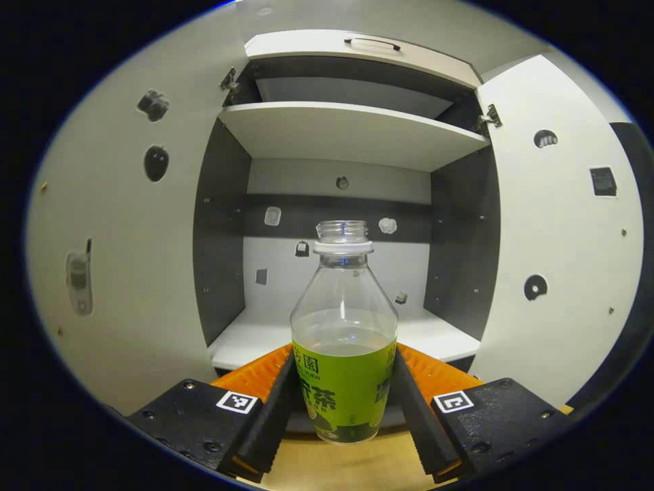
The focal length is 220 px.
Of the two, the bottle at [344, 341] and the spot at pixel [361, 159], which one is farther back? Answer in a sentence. The spot at pixel [361, 159] sits farther back.
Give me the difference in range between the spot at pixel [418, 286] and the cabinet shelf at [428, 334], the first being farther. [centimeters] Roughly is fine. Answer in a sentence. That's about 18 centimeters.
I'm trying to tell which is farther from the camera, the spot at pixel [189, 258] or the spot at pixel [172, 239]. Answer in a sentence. The spot at pixel [189, 258] is the more distant one.
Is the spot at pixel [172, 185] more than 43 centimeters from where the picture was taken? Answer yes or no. No.
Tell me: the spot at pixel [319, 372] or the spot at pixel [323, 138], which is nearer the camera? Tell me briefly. Looks like the spot at pixel [319, 372].
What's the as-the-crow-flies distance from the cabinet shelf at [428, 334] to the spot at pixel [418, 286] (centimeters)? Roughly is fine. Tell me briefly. Approximately 20 centimeters.
